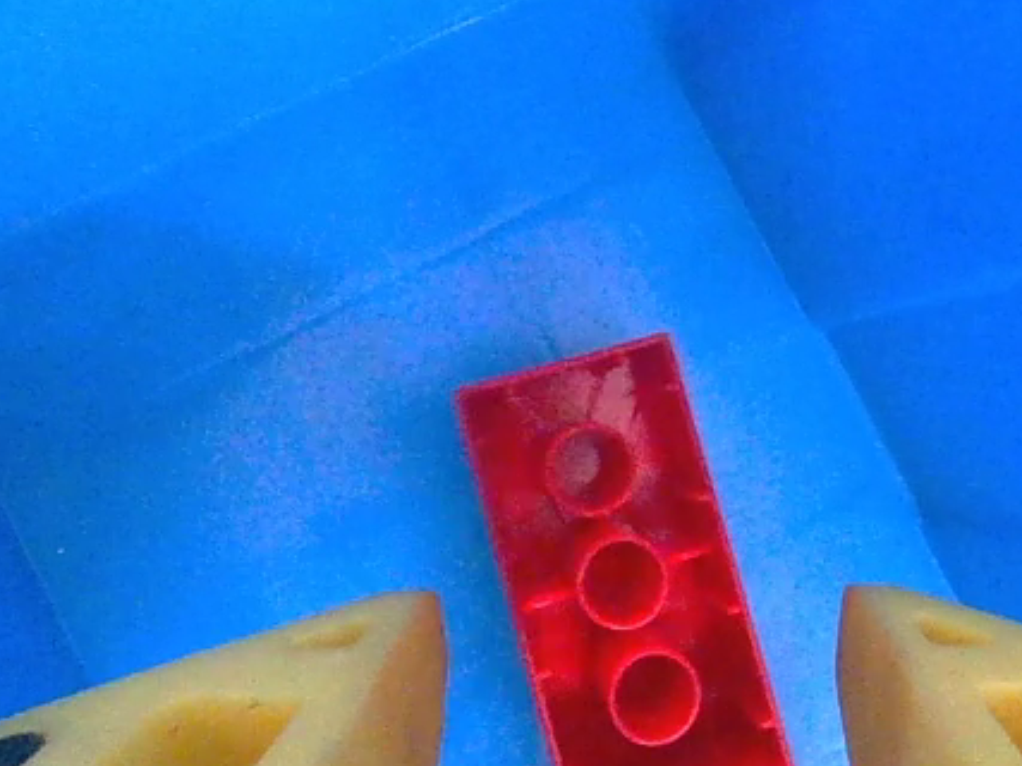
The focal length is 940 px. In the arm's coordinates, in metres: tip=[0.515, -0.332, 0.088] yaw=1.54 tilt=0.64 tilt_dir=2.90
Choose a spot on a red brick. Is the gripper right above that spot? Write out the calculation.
Red brick: pixel (625, 585)
Going straight down, the gripper lands at: (599, 592)
Gap right in the image ~ 0.004 m
Gap up in the image ~ 0.001 m
Image right, in the arm's axes = (cos(yaw), sin(yaw)) = (cos(1.54), sin(1.54)) = (0.031, 1.000)
Image up, in the arm's axes = (-sin(yaw), cos(yaw)) = (-1.000, 0.031)
Move = gap right * image right + gap up * image up = 0.004 * (0.031, 1.000) + 0.001 * (-1.000, 0.031) = (-0.001, 0.004) m
Target = tip + move = (0.515, -0.332) + (-0.001, 0.004) = (0.514, -0.328) m
Distance to move = sqrt((-0.001)**2 + 0.004**2) = 0.004 m
Lined up (within 0.02 m)? 0.004 < 0.02, so yes
